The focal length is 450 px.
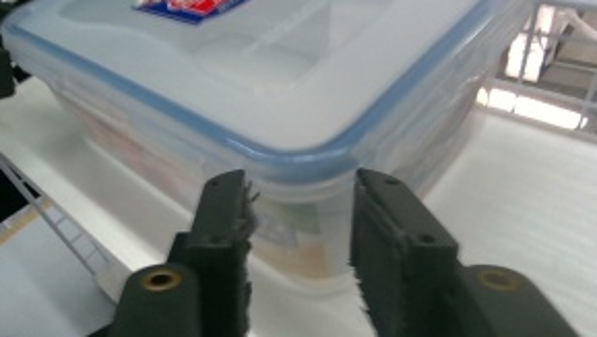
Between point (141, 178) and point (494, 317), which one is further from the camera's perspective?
point (141, 178)

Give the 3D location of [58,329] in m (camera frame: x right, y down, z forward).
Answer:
(-0.217, 0.146, 0.385)

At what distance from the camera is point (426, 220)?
8.0 cm

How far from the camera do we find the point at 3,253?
464 millimetres

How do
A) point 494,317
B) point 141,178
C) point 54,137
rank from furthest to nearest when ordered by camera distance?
point 54,137 > point 141,178 > point 494,317

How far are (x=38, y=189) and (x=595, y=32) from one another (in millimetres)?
1741

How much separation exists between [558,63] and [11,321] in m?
1.65

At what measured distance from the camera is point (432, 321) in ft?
0.25

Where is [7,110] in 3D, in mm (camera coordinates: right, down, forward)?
(-186, -37, 272)

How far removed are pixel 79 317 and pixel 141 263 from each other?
0.28 meters

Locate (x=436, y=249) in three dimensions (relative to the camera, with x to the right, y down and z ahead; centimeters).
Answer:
(2.1, 1.3, 7.1)

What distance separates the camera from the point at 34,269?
0.44 m

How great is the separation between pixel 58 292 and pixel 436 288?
0.44m

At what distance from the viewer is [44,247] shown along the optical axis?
0.46 meters

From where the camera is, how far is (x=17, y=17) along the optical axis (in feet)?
0.66

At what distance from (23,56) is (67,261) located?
12.20 inches

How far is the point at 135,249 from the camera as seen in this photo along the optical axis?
0.18 meters

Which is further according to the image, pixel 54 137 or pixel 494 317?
pixel 54 137

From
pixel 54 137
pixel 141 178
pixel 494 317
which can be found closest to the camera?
pixel 494 317

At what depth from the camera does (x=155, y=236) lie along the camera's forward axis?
0.597ft

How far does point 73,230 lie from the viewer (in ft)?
1.54
